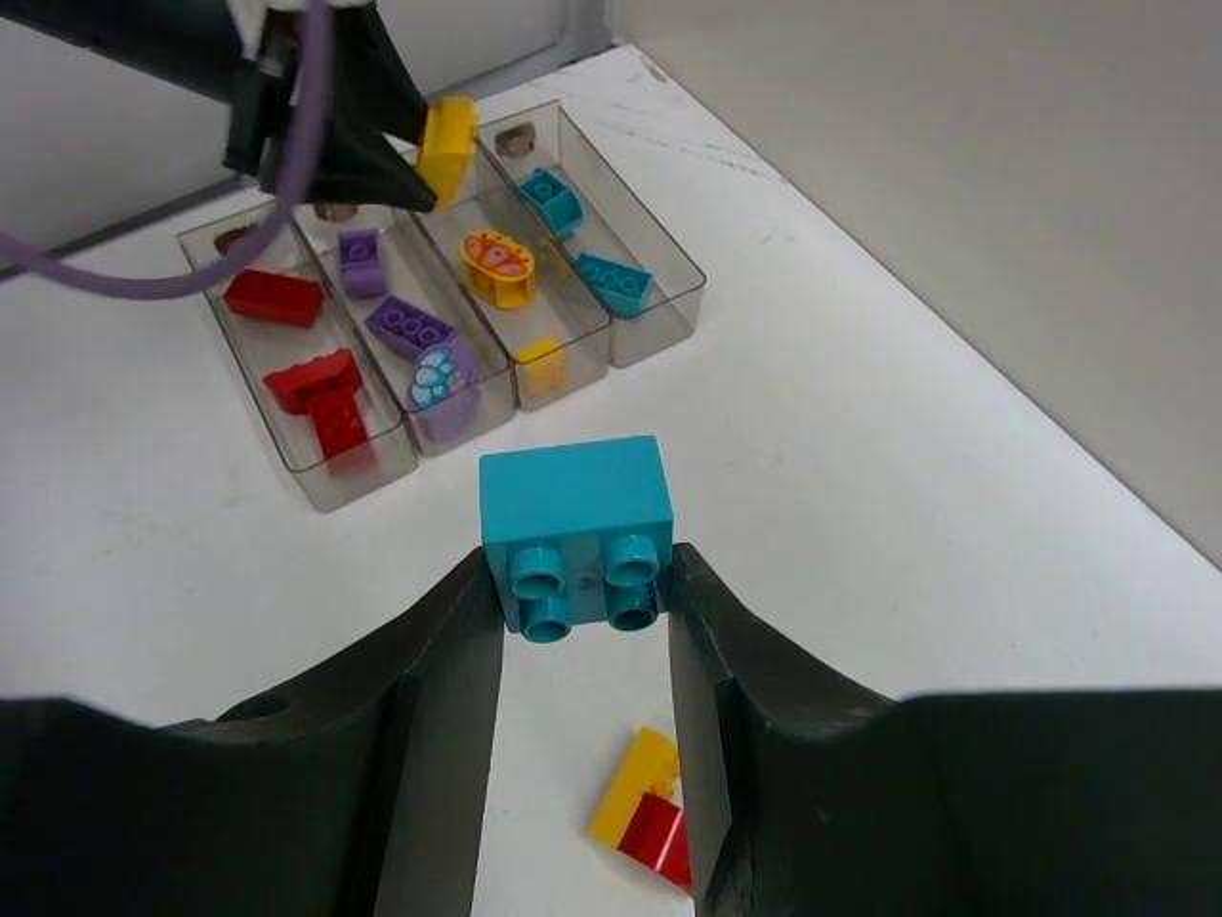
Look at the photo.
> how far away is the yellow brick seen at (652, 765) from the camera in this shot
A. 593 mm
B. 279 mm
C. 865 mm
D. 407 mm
D.
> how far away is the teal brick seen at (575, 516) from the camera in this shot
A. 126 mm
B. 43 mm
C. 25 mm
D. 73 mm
A.
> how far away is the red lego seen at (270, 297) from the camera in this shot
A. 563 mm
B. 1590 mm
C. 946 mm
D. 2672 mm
A.
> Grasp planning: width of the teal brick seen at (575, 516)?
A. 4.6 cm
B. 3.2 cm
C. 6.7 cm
B.
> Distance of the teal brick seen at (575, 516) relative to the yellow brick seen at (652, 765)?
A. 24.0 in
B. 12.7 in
B.
